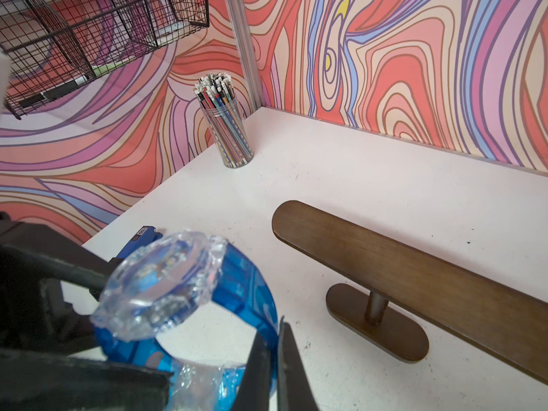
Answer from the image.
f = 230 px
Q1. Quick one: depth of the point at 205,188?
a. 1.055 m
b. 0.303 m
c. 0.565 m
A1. c

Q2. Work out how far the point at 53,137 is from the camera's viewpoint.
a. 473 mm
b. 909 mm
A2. a

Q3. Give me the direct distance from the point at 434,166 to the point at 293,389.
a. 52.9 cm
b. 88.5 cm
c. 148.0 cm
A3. a

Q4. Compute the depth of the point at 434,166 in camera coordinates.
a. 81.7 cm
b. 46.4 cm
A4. b

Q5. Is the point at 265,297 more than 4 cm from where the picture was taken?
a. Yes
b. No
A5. a

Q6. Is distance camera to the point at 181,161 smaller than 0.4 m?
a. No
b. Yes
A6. a

